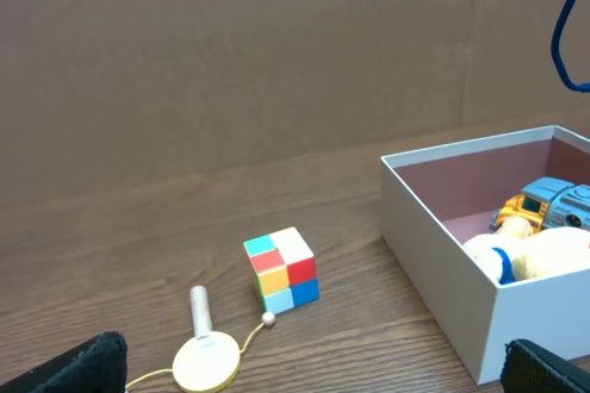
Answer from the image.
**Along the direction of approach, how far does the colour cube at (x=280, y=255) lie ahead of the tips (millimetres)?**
206 millimetres

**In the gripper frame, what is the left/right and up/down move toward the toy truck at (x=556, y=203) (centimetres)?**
20.1 centimetres right / 6.0 centimetres down

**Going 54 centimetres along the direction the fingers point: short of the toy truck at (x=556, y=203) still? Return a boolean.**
false

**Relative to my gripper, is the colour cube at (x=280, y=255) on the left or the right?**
left

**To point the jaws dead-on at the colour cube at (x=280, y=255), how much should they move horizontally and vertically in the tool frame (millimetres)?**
30 millimetres left / 100 millimetres down

